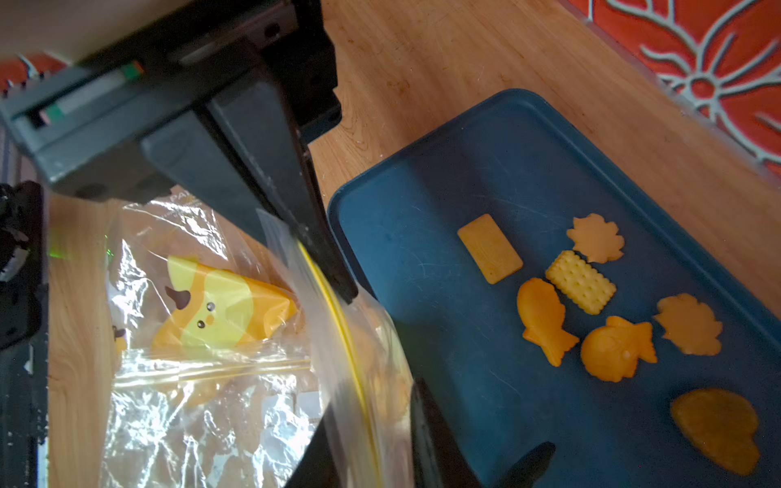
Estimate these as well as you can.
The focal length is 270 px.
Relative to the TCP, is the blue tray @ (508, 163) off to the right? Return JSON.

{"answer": true}

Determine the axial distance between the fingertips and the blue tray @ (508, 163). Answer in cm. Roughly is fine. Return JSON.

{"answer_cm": 23}

